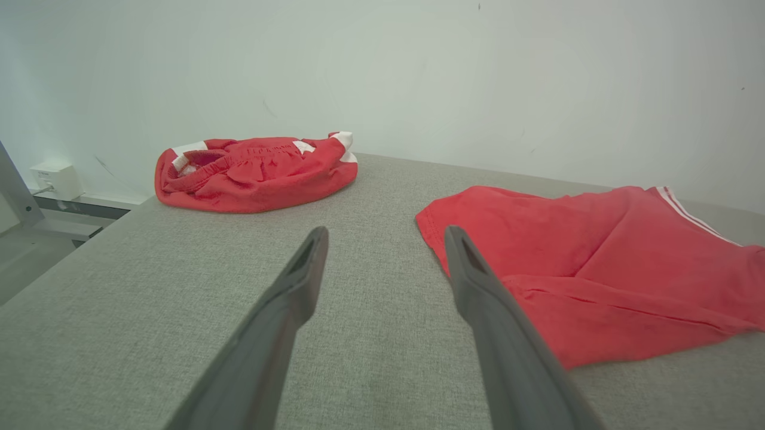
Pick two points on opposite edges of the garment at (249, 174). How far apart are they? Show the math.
Actual span ≈ 24.6 cm
Edge pixels: (155, 180), (356, 168)
Apparent span = √((356 − 155)² + (180 − 168)²) = 201 px
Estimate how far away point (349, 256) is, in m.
0.26
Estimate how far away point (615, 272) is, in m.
0.25
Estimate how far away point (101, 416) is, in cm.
15.3
